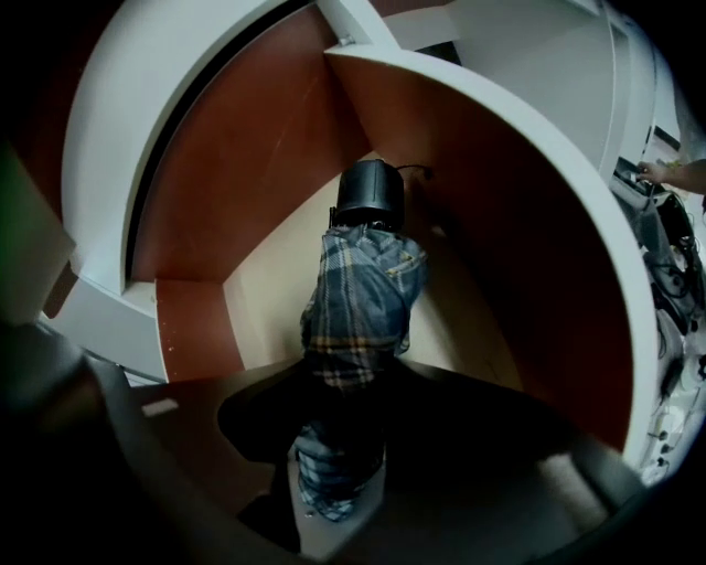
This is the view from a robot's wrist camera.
Q: How far is the umbrella at (361, 290) from point (273, 222) in centimetres? Number only.
A: 14.6
Q: Who's closer to the camera, the umbrella at (361, 290) or point (257, 264)?
A: umbrella at (361, 290)
Q: Checking: how far is point (273, 222) from my camera right now in centimetres? Number only.
A: 17.1
